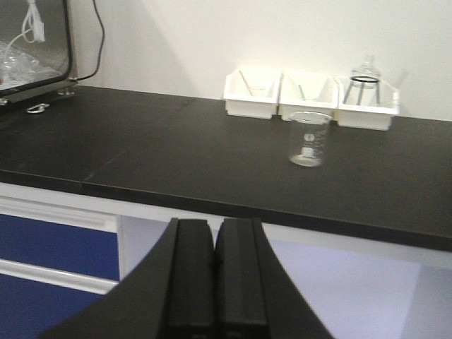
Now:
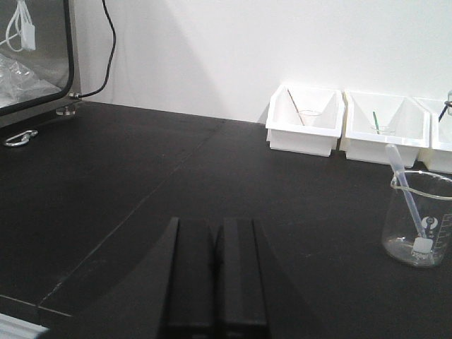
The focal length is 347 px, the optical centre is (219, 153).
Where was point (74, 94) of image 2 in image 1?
[73, 78]
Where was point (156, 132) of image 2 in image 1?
[140, 105]
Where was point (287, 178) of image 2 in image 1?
[237, 130]
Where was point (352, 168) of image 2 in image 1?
[285, 125]
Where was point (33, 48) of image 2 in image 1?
[42, 40]
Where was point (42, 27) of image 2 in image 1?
[48, 23]
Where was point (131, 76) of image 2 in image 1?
[117, 63]
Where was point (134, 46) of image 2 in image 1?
[119, 39]
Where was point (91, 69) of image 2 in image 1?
[84, 58]
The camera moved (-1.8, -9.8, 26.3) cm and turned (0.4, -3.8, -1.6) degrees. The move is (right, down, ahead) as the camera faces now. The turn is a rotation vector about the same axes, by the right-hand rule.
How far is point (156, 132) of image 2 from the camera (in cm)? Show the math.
Match in image 1: (140, 105)
Lens distortion: small
Without the rotation = (140, 105) rotated by (-0.4, 3.8, 1.6) degrees = (165, 106)
Parallax in y = 106 - 132 = -26 px
Pixels from centre = 106 - 153 = -47 px
Depth = (focal length * move down - pixels from centre * move ahead) / parallax = (347 * (-9.8) - (-47) * 26.3) / (-26) = (-3400.6 - (-1236.1)) / (-26) = -2164.5 / (-26) = 83.2 cm
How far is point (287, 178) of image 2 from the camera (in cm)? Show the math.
Match in image 1: (237, 130)
Lens distortion: small
Without the rotation = (237, 130) rotated by (-0.4, 3.8, 1.6) degrees = (261, 133)
Parallax in y = 133 - 178 = -45 px
Pixels from centre = 133 - 153 = -20 px
Depth = (focal length * move down - pixels from centre * move ahead) / parallax = (347 * (-9.8) - (-20) * 26.3) / (-45) = (-3400.6 - (-526)) / (-45) = -2874.6 / (-45) = 63.9 cm
